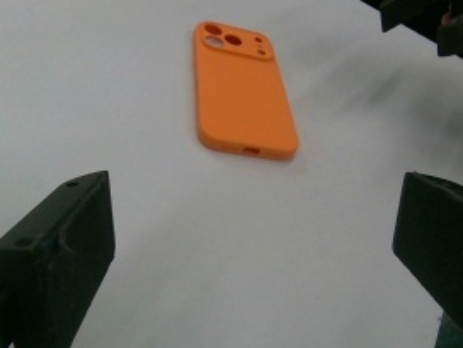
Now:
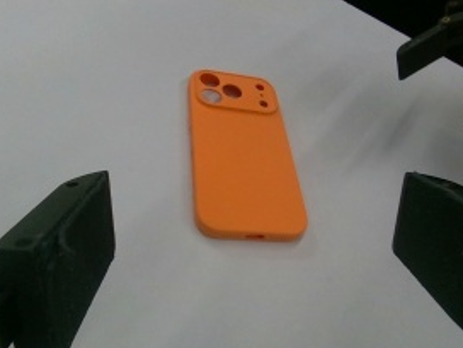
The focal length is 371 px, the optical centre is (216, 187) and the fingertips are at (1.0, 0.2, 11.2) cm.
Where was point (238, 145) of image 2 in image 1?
[237, 80]
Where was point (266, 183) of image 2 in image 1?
[262, 110]
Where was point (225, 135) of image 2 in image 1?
[226, 71]
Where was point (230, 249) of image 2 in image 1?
[229, 160]
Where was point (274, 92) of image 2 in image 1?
[271, 45]
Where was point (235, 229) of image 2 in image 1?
[234, 140]
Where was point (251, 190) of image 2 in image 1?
[248, 113]
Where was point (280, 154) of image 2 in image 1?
[275, 91]
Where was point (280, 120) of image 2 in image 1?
[275, 66]
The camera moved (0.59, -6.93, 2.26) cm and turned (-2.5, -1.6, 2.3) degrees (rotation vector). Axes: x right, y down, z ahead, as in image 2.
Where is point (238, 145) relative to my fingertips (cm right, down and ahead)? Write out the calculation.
Match in image 1: (237, 80)
Lens distortion: small
With the camera's turn undone = (237, 80) rotated by (2.5, 1.6, -2.3) degrees = (243, 61)
Shift in y = 61 - 145 = -84 px
Pixels from centre = 61 - 187 = -126 px
Depth = (focal length * move down - pixels from centre * move ahead) / shift = (371 * (-6.93) - (-126) * 2.26) / (-84) = (-2571.03 - (-284.76)) / (-84) = -2286.27 / (-84) = 27.2 cm
Right of the camera = (x - centre x) * depth / focal length = (238 - 216) * 27.2 / 371 = 1.6 cm
Down from the camera = (y - centre y) * depth / focal length = (145 - 187) * 27.2 / 371 = -3.1 cm
Offset = (right, down, depth) - fingertips = (1.6, -3.1, 27.2) - (1.0, 0.2, 11.2) = (0.6, -3.3, 16.0) cm
Would the fingertips close on that exact spot? no
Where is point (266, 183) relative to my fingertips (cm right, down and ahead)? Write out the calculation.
Match in image 1: (262, 110)
Lens distortion: small
With the camera's turn undone = (262, 110) rotated by (2.5, 1.6, -2.3) degrees = (270, 91)
Shift in y = 91 - 183 = -92 px
Pixels from centre = 91 - 187 = -96 px
Depth = (focal length * move down - pixels from centre * move ahead) / shift = (371 * (-6.93) - (-96) * 2.26) / (-92) = (-2571.03 - (-216.96)) / (-92) = -2354.07 / (-92) = 25.6 cm
Right of the camera = (x - centre x) * depth / focal length = (266 - 216) * 25.6 / 371 = 3.5 cm
Down from the camera = (y - centre y) * depth / focal length = (183 - 187) * 25.6 / 371 = -0.3 cm
Offset = (right, down, depth) - fingertips = (3.5, -0.3, 25.6) - (1.0, 0.2, 11.2) = (2.5, -0.5, 14.4) cm
Would the fingertips close on that exact spot? no
